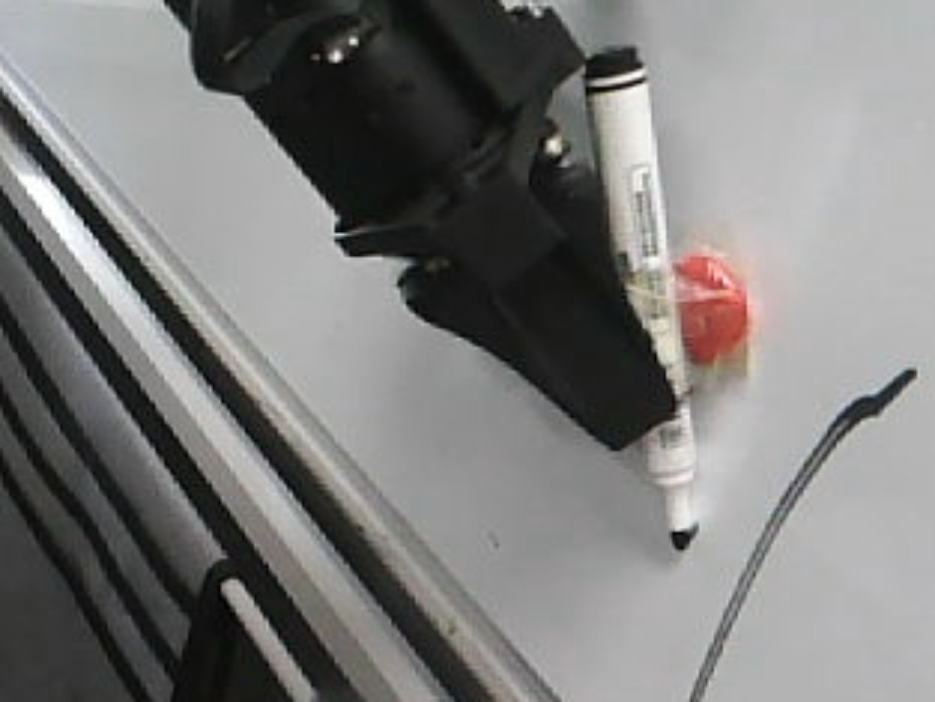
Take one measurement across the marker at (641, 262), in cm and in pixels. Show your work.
True size ≈ 13.5 cm
Endpoints: (611, 52), (682, 549)
Size in the image = √((682 - 611)² + (549 - 52)²) = 502 px
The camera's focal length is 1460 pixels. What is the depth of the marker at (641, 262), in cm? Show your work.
Distance from the camera = focal length · true size / size in the image = 1460 · 13.5 / 502 = 39.3 cm
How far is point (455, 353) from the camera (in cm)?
49.3
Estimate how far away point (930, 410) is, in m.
0.34
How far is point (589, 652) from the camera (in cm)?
43.9
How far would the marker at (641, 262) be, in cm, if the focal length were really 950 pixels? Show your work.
Distance from the camera = focal length · true size / size in the image = 950 · 13.5 / 502 = 25.5 cm
